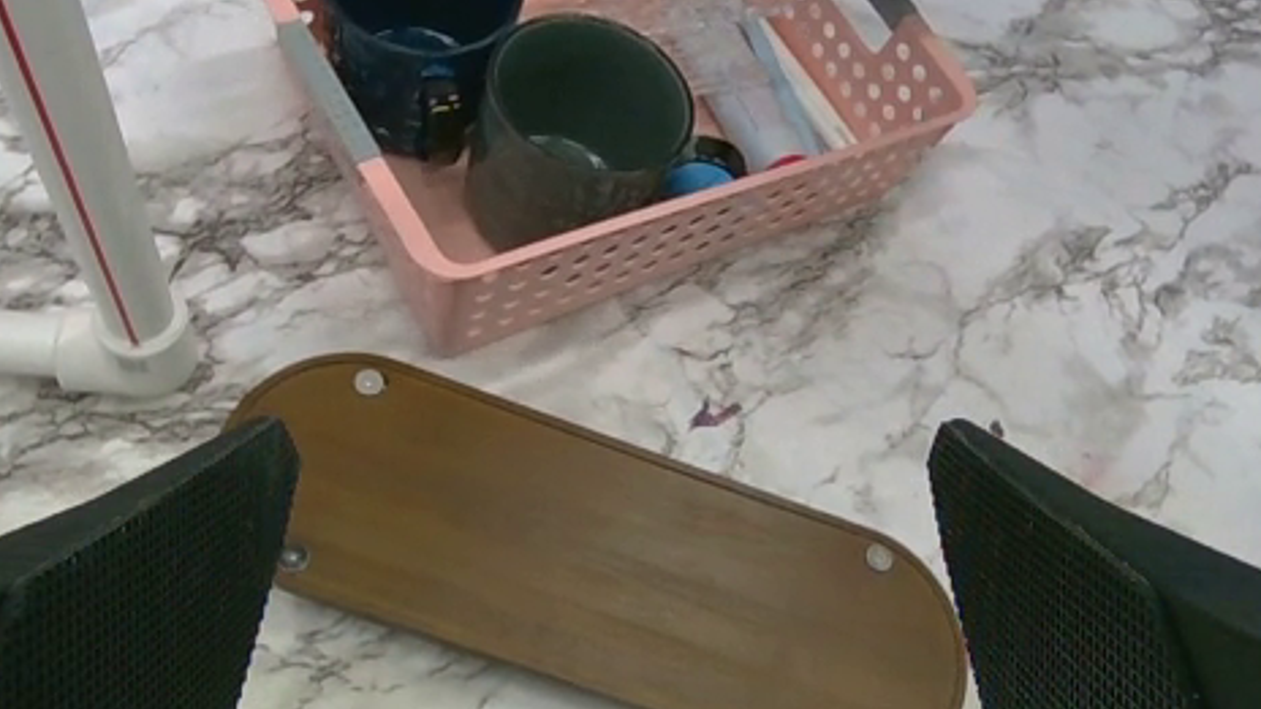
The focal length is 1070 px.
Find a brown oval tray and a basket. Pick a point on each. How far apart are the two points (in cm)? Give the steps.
Brown oval tray: pixel (466, 520), depth ≈ 41.3 cm
Basket: pixel (900, 93), depth ≈ 56.2 cm
Gap in the image plane ≈ 28.2 cm
Depth gap = 56.2 - 41.3 = 14.9 cm
Distance = √(gap in the image plane² + depth gap²) = √(28.2² + 14.9²) = 31.9 cm
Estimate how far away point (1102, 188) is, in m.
0.640
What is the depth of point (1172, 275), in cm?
61.6
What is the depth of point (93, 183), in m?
0.309
